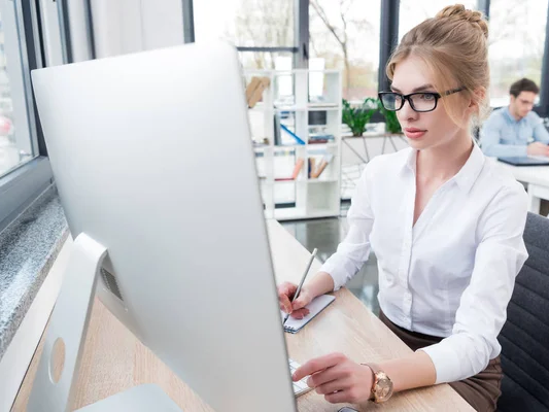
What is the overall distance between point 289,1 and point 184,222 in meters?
4.85

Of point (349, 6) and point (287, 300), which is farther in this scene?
point (349, 6)

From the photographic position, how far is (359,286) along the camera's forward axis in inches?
121

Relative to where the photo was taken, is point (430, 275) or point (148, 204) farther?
point (430, 275)

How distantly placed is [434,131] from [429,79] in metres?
0.12

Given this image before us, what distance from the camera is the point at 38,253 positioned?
1043mm

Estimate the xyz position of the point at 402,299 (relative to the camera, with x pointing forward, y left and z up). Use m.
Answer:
(1.24, -0.31, -0.23)

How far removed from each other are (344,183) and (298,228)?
47.7 inches

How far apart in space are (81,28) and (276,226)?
2.00 m

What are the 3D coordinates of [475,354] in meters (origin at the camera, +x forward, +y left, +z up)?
(0.90, -0.36, -0.27)

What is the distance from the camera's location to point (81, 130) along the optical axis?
59 cm

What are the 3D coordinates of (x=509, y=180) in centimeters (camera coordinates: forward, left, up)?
(112, -52, 6)

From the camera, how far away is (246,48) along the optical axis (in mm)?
4802

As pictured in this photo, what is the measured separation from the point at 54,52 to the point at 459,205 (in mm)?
1865

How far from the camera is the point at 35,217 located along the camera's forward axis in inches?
53.6

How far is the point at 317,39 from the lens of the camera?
16.3 feet

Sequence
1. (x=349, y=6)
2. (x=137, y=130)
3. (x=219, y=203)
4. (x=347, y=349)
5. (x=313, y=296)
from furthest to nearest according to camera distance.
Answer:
(x=349, y=6) → (x=313, y=296) → (x=347, y=349) → (x=137, y=130) → (x=219, y=203)

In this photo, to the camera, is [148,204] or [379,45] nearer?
[148,204]

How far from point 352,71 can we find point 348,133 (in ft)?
2.16

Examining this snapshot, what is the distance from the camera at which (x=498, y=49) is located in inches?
212

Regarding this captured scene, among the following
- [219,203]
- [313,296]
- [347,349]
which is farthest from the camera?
[313,296]

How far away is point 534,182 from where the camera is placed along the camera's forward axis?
2.69 meters

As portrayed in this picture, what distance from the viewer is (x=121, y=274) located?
0.61m
